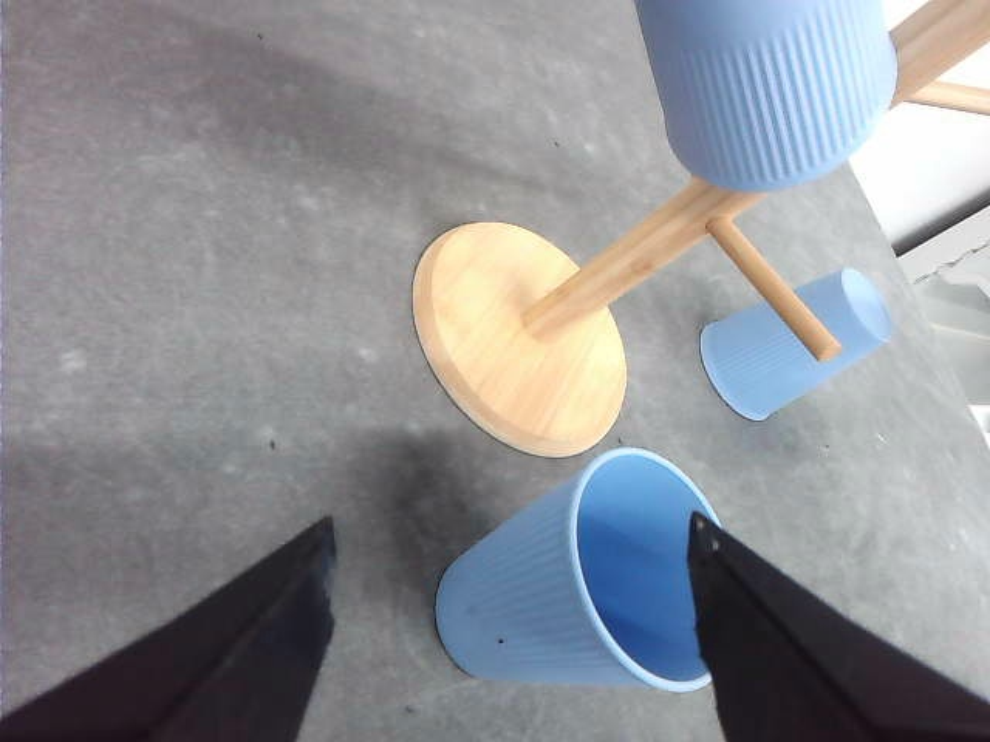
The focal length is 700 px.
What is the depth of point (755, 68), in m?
0.22
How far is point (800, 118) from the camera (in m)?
0.24
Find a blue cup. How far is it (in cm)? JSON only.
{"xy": [573, 595], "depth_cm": 22.7}
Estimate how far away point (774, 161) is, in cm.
25.0
